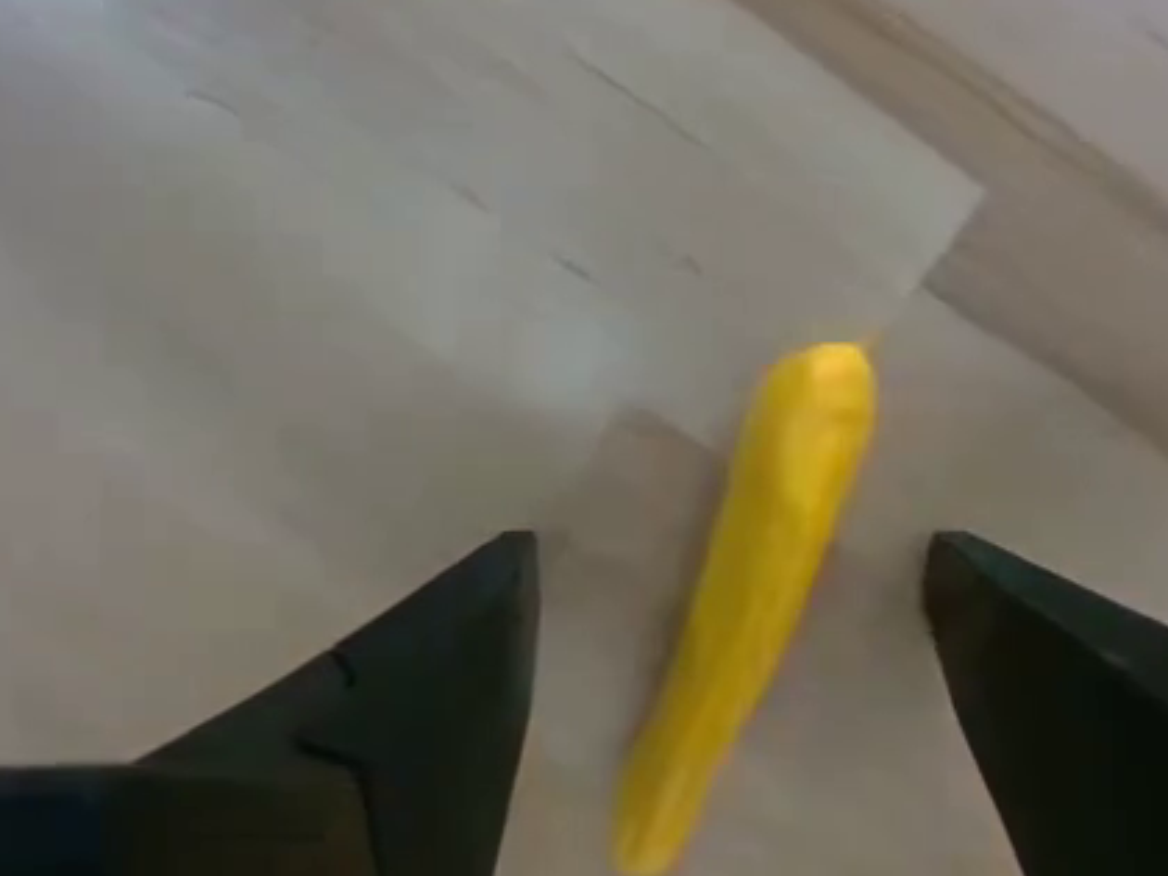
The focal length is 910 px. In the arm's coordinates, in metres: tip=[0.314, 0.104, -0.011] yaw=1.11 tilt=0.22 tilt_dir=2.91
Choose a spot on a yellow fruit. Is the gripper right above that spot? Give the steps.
Yellow fruit: pixel (805, 435)
Spot straight below the gripper: (762, 570)
Offset right in the image ≈ 0.004 m
Offset up in the image ≈ 0.019 m
Image right, in the arm's axes = (cos(yaw), sin(yaw)) = (cos(1.11), sin(1.11)) = (0.445, 0.896)
Image up, in the arm's axes = (-sin(yaw), cos(yaw)) = (-0.896, 0.445)
Move = offset right · image right + offset up · image up = 0.004 · (0.445, 0.896) + 0.019 · (-0.896, 0.445) = (-0.015, 0.012) m
Target = tip + move = (0.314, 0.104) + (-0.015, 0.012) = (0.299, 0.116) m
Length of the move = √((-0.015)² + 0.012²) = 0.019 m
Lined up (within 0.02 m)? 0.019 < 0.02, so yes
